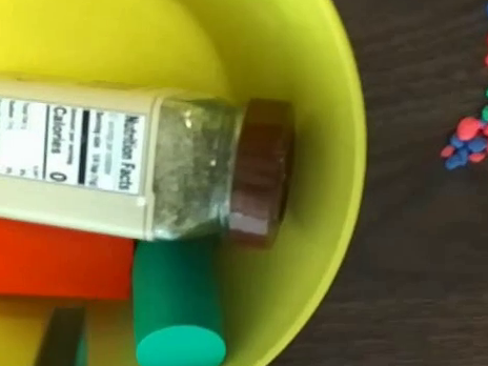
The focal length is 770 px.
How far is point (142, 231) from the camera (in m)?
0.227
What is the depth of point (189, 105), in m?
0.219
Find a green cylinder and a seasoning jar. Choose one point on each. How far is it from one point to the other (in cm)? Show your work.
Green cylinder: at (177, 306), depth ≈ 23.9 cm
Seasoning jar: at (125, 161), depth ≈ 22.2 cm
Difference in the image plane ≈ 4.6 cm
Depth difference = 23.9 − 22.2 = 1.7 cm
Distance = √(difference in the image plane² + depth difference²) = √(4.6² + 1.7²) = 4.9 cm
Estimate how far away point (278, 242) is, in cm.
25.1
